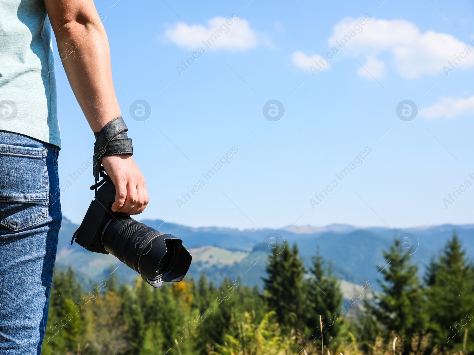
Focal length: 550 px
The black camera lies at roughly 37.2 inches from the camera.
The camera strap at <110, 147> sits 36.5 inches from the camera.
The camera strap at <110, 147> and the point at <25, 238> are 8.3 inches apart.
Of the point at <4, 293> and the point at <33, 9>, the one sitting further away is the point at <33, 9>.
